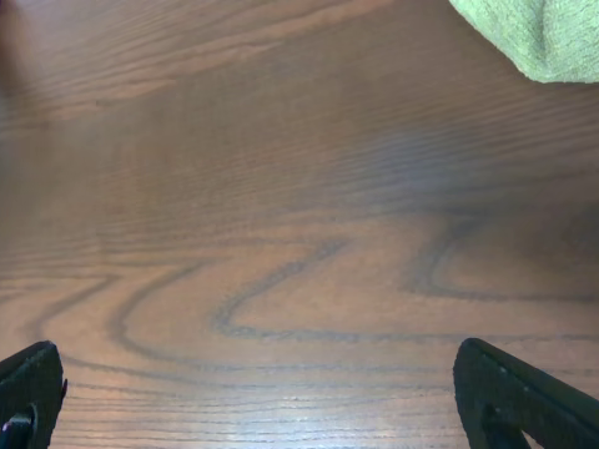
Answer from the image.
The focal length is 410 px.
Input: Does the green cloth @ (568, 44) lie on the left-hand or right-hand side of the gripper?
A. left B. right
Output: B
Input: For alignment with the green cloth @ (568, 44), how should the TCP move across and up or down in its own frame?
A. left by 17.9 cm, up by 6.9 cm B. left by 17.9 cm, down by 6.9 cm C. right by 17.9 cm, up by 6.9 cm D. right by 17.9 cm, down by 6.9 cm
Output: C
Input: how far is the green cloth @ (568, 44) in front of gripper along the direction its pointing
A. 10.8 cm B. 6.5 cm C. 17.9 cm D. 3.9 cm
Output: C
